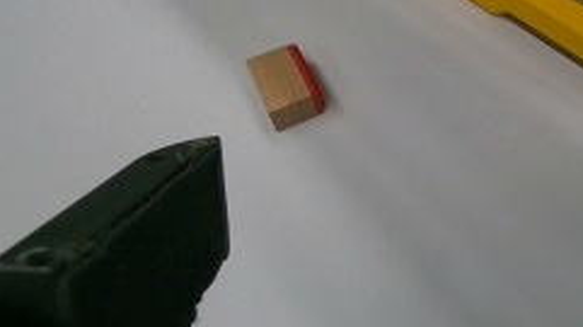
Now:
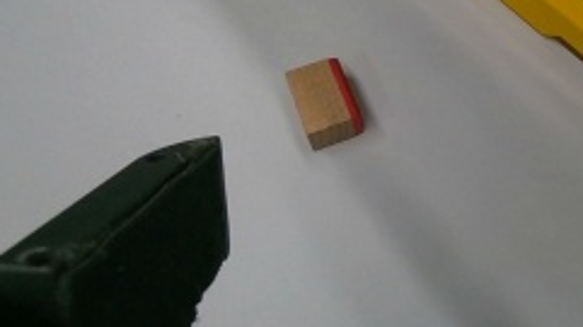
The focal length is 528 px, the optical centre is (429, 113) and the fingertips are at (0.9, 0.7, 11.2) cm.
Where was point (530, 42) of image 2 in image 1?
[482, 21]
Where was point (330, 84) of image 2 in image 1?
[290, 67]
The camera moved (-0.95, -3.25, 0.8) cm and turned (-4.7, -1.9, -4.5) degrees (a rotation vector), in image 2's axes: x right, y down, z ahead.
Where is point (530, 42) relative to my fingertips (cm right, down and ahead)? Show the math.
Match in image 1: (482, 21)
Lens distortion: small
Corrected for the turn = (482, 21) rotated by (4.7, 1.9, 4.5) degrees = (510, -20)
Disparity in y = -20 - 42 = -62 px
Pixels from centre = -20 - 113 = -133 px
Depth = (focal length · move down - pixels from centre · move ahead) / disparity = (528 · (-3.25) - (-133) · 0.8) / (-62) = (-1716 - (-106.4)) / (-62) = -1609.6 / (-62) = 26.0 cm
Right of the camera = (x - centre x) · depth / focal length = (530 - 429) · 26.0 / 528 = 5.0 cm
Down from the camera = (y - centre y) · depth / focal length = (42 - 113) · 26.0 / 528 = -3.5 cm
From the fingertips = (right, down, depth) - fingertips = (5.0, -3.5, 26.0) - (0.9, 0.7, 11.2) = (4.1, -4.2, 14.8) cm
Between the fingers? no
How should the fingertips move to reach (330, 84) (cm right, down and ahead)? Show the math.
Match in image 1: (290, 67)
Lens distortion: small
Corrected for the turn = (290, 67) rotated by (4.7, 1.9, 4.5) degrees = (313, 13)
Disparity in y = 13 - 84 = -71 px
Pixels from centre = 13 - 113 = -100 px
Depth = (focal length · move down - pixels from centre · move ahead) / disparity = (528 · (-3.25) - (-100) · 0.8) / (-71) = (-1716 - (-80)) / (-71) = -1636 / (-71) = 23.0 cm
Right of the camera = (x - centre x) · depth / focal length = (330 - 429) · 23.0 / 528 = -4.3 cm
Down from the camera = (y - centre y) · depth / focal length = (84 - 113) · 23.0 / 528 = -1.3 cm
From the fingertips = (right, down, depth) - fingertips = (-4.3, -1.3, 23.0) - (0.9, 0.7, 11.2) = (-5.2, -2.0, 11.8) cm
Between the fingers? no
